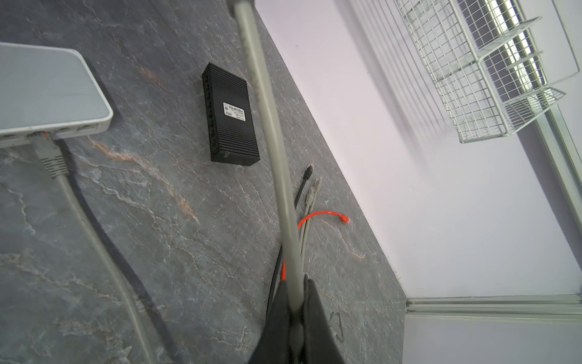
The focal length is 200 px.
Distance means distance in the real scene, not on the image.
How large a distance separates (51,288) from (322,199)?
0.391 meters

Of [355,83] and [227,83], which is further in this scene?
[355,83]

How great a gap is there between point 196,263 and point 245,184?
0.120m

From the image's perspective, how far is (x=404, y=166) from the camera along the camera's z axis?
52.2 centimetres

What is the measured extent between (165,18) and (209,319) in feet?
1.277

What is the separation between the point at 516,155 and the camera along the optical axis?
41.5 cm

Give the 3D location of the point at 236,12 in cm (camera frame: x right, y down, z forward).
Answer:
(-1.9, -5.0, 6.8)

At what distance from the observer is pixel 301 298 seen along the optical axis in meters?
0.078

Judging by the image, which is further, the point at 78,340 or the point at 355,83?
the point at 355,83

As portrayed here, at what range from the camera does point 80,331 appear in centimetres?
15.2

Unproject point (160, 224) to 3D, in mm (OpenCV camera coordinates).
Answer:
(-139, 48, 212)

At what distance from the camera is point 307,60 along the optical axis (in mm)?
541

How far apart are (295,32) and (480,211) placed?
2.003 ft

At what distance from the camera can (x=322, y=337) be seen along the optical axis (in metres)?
0.062

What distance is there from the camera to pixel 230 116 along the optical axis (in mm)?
301

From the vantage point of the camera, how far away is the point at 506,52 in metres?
0.353

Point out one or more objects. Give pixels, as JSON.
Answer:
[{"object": "cable", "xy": [267, 126]}]

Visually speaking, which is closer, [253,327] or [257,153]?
[253,327]
